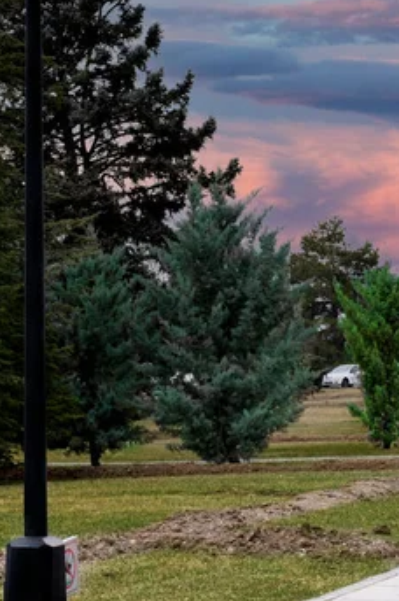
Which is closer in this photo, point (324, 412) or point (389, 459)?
point (389, 459)

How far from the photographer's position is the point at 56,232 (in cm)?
3789

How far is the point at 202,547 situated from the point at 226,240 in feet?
57.3

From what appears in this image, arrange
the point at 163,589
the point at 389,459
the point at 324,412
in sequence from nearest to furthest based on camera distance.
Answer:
the point at 163,589
the point at 389,459
the point at 324,412

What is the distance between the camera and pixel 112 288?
35635 mm

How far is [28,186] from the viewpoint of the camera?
391 inches

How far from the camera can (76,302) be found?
1422 inches

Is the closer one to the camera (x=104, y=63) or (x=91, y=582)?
(x=91, y=582)

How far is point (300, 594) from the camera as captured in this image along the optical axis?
12355 mm

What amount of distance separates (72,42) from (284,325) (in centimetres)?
2937

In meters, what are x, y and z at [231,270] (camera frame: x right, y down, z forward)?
(0.63, -0.58, 32.63)

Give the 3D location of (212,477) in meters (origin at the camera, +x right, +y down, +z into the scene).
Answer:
(0.21, 2.83, 26.98)

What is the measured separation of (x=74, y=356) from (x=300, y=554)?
21.2m

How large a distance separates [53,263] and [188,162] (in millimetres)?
25981

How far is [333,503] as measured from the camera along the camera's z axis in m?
19.9

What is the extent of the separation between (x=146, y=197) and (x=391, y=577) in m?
47.7

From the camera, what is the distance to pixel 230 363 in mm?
32670

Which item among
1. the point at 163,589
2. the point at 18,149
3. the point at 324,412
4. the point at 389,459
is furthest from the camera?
the point at 324,412

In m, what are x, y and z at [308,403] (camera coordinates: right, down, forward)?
(4.21, 3.97, 64.72)

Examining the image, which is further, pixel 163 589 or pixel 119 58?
pixel 119 58

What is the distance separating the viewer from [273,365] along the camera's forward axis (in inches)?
1269

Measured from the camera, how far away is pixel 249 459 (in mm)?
32839

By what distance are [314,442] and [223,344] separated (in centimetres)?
1060
